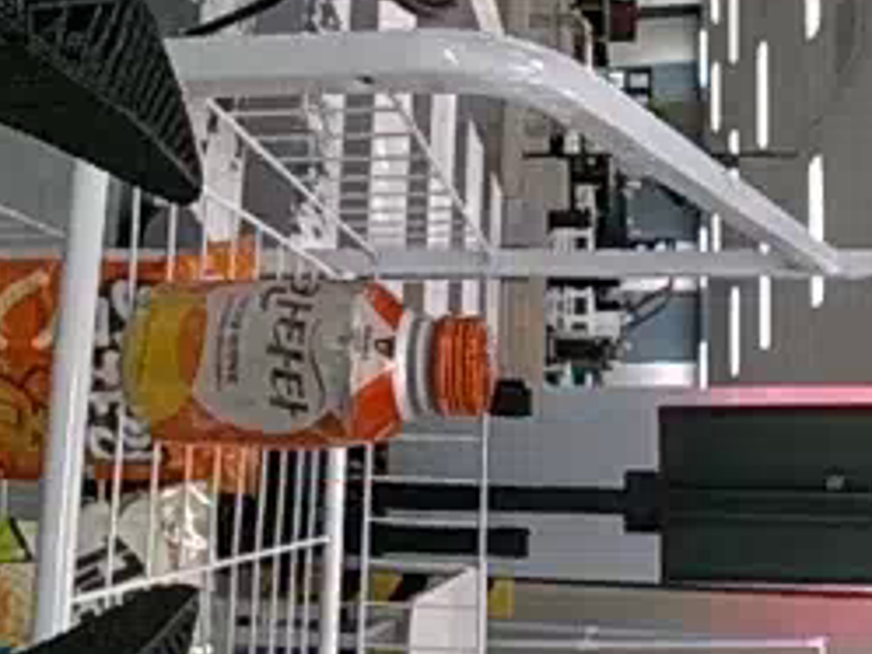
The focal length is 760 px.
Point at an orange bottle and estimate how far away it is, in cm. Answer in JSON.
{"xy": [292, 361], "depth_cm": 25.8}
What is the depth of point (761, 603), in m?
2.01
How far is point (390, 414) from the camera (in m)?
0.27
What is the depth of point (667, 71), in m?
9.91
